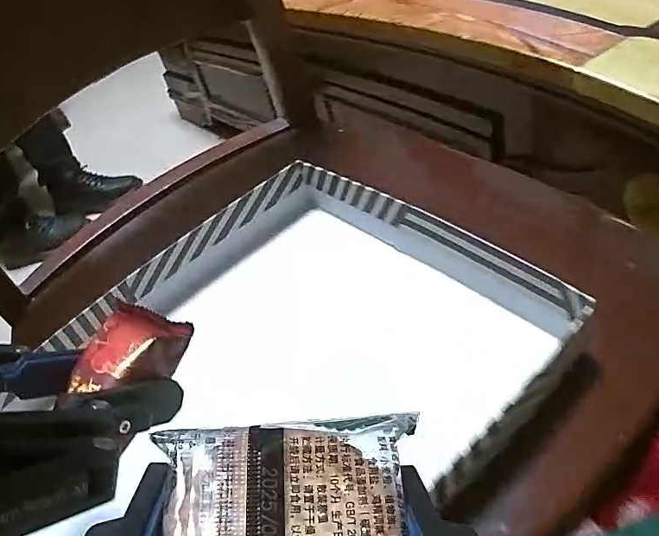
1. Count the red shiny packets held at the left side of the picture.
There is one red shiny packet at the left.
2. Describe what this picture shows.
A shallow white-lined box with striped sides sits on a dark wooden chair, with gripper jaws and two wrapped packets in front of it and someone's dark shoes in the background.
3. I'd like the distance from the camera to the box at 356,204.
It's about 34.4cm away.
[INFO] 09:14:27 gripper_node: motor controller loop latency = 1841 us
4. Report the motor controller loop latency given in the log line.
The motor controller loop latency is 1841 us.
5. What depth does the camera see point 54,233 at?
Somewhere near 125.6cm.
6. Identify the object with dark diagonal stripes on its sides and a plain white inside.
It is a shallow open box or box lid.
